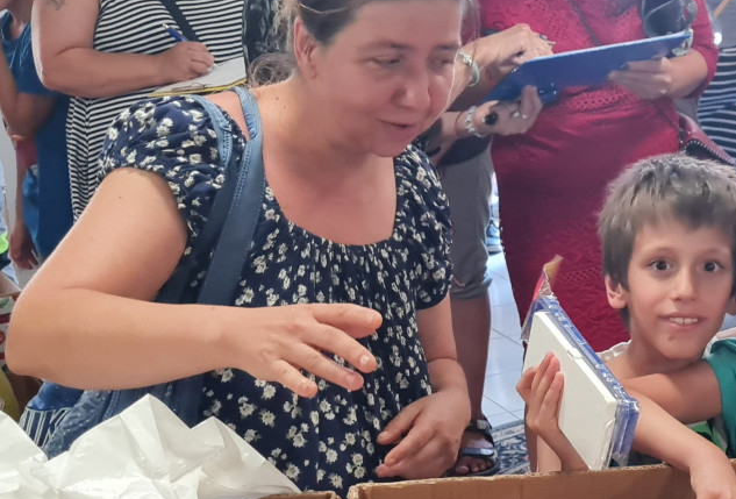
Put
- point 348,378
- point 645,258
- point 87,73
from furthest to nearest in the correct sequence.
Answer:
point 87,73 > point 645,258 > point 348,378

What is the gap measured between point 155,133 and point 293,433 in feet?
1.18

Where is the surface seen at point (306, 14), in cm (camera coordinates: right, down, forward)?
(-7, -26, 117)

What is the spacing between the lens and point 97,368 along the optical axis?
1.04m

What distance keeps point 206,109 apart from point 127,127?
3.4 inches

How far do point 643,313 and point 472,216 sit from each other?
1.00m

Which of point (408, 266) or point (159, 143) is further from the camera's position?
point (408, 266)

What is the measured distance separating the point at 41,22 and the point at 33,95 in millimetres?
304

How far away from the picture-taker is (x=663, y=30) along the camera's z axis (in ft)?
6.76

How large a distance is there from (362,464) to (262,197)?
32 cm

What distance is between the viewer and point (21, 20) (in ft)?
8.78

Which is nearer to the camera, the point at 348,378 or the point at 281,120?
the point at 348,378

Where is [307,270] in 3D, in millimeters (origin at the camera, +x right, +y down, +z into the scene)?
(-69, 24, 1198)

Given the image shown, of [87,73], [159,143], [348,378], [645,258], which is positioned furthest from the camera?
[87,73]

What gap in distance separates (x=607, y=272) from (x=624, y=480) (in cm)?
44

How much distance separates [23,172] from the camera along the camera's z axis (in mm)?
2691

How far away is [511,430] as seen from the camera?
297 cm

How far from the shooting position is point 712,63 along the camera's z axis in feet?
7.10

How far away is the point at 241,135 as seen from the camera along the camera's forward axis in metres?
1.19

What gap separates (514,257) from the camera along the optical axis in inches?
86.9

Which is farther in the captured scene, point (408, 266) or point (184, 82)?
point (184, 82)

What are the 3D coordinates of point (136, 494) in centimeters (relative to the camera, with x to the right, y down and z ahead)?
(-21, 22, 95)

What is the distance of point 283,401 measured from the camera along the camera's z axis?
1161mm
